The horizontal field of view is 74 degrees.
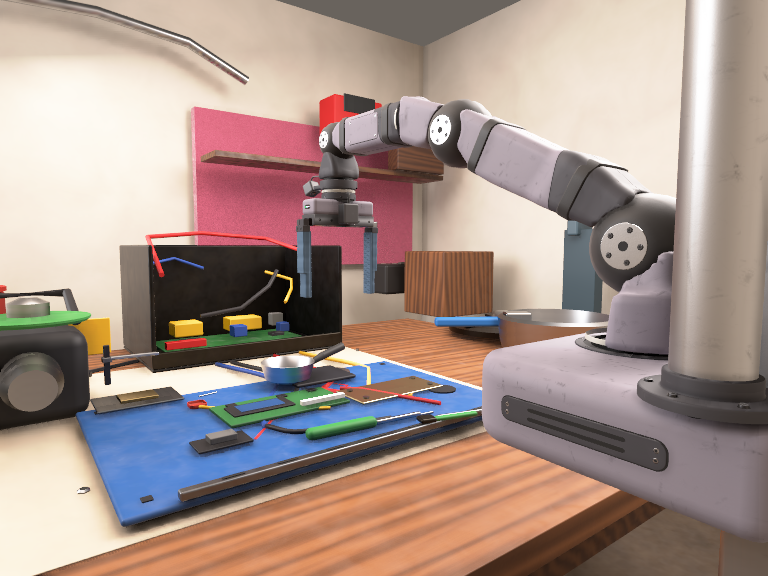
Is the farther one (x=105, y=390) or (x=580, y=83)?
(x=580, y=83)

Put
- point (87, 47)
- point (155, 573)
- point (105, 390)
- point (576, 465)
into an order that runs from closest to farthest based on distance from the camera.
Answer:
point (576, 465) < point (155, 573) < point (105, 390) < point (87, 47)

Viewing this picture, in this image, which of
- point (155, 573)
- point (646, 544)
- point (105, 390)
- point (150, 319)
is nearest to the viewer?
point (155, 573)

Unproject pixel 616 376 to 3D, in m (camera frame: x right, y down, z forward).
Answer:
(0.188, 0.072, 0.409)

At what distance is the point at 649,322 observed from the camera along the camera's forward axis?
46.7cm

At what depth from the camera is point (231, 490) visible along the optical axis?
0.760 meters

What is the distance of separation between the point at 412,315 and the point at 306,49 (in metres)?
1.913

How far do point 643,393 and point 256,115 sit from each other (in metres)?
2.942

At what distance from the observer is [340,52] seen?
10.605ft

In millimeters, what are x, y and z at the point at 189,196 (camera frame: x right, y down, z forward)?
(-1053, -496, 2736)

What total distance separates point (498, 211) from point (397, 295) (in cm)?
95.1

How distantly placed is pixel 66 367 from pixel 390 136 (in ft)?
2.881

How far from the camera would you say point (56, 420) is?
1.119 metres

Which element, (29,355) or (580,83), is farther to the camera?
(580,83)

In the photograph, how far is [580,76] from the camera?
8.766ft

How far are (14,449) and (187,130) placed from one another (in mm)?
2122

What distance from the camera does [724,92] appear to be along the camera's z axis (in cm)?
31.0

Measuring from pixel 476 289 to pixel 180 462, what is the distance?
7.280 ft

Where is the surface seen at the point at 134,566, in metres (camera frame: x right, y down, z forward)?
(-0.304, 0.339, 0.615)

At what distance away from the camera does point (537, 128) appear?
114.18 inches

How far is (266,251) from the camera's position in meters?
2.222

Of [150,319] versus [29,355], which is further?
[150,319]

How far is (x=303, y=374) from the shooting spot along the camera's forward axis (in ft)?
4.223
